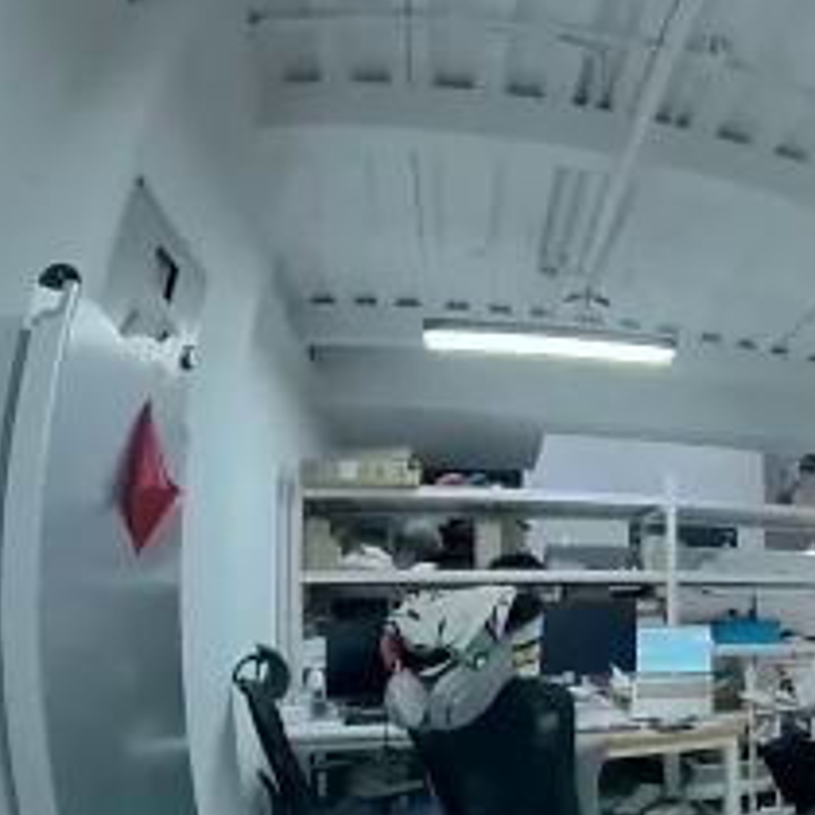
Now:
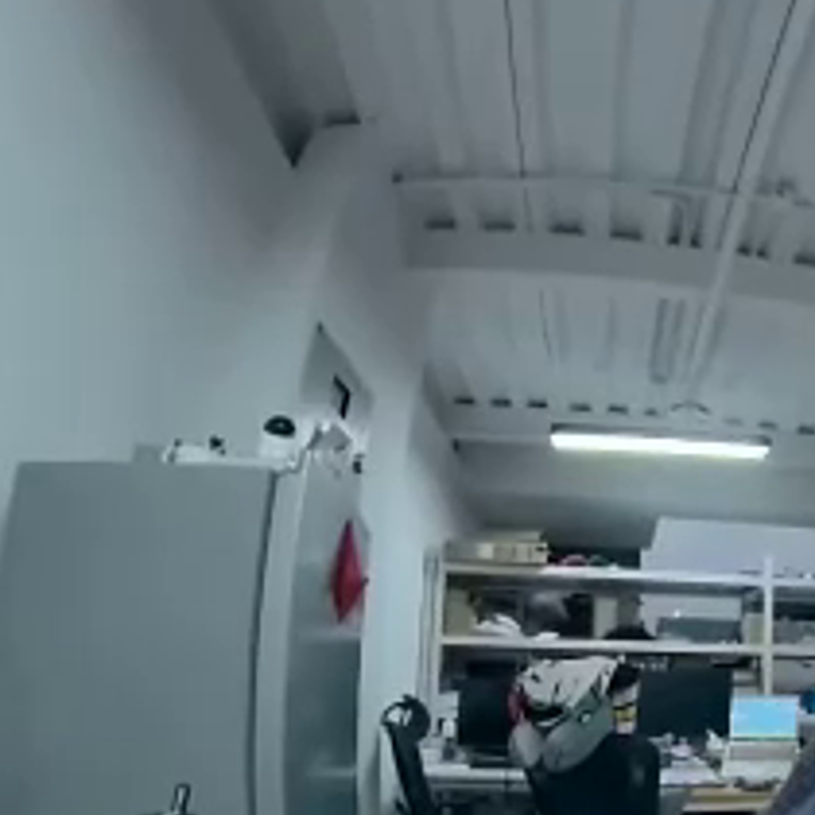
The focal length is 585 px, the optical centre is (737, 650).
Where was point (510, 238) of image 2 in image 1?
[385, 92]
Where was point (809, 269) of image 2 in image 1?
[733, 146]
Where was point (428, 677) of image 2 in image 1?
[289, 623]
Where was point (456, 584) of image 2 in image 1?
[315, 511]
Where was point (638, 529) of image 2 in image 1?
[520, 447]
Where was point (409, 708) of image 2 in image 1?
[264, 660]
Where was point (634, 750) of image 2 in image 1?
[540, 696]
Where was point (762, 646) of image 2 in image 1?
[666, 572]
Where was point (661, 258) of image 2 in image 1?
[564, 121]
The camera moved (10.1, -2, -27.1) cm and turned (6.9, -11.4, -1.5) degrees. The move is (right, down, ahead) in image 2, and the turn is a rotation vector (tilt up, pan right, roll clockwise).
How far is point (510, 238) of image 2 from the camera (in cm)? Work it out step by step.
Match in image 1: (385, 92)
Lens distortion: too large to triangulate
Depth ≈ 193.4 cm
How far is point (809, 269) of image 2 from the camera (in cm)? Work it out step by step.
Match in image 1: (733, 146)
Lens distortion: too large to triangulate
Depth ≈ 218.3 cm
